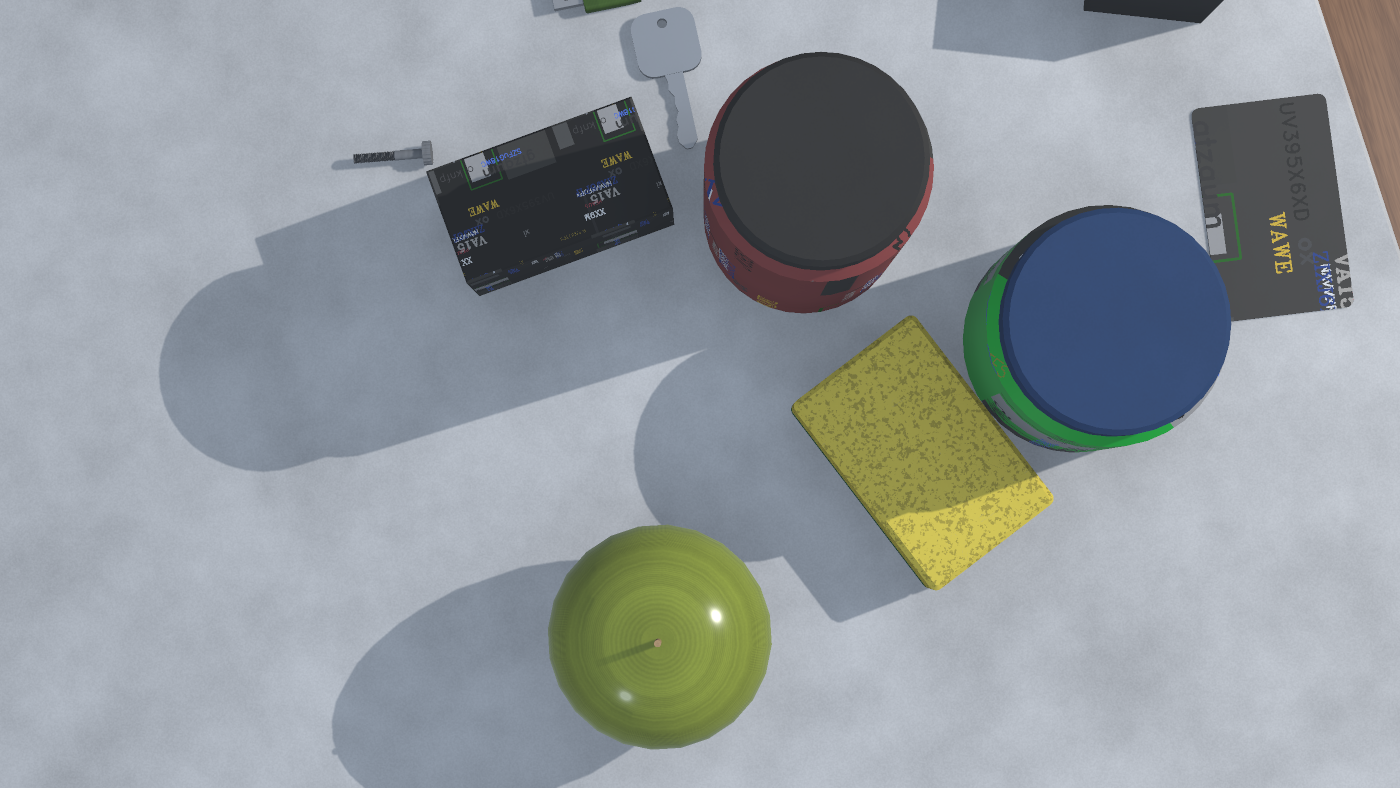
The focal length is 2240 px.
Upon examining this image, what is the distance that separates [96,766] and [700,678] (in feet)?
0.824

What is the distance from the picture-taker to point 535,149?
0.841m

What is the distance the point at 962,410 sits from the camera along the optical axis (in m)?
0.857

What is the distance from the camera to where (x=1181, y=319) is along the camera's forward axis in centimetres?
79.0

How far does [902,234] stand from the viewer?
761mm

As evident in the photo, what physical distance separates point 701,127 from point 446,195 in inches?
4.47

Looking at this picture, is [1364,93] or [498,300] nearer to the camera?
[498,300]

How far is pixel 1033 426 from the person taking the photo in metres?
0.822

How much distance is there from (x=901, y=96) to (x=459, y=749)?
317 mm

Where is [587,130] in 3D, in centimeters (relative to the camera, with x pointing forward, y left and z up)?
(84.2, 4.2, 9.9)

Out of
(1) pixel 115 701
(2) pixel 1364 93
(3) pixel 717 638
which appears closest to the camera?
(3) pixel 717 638

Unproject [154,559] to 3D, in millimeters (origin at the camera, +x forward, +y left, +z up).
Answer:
(883, 215, -65)

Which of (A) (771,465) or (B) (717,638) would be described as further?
(A) (771,465)

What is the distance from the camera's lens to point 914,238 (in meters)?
0.890

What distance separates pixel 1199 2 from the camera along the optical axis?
0.862 m

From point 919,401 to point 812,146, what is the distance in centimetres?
14.8

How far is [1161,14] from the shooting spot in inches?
34.93
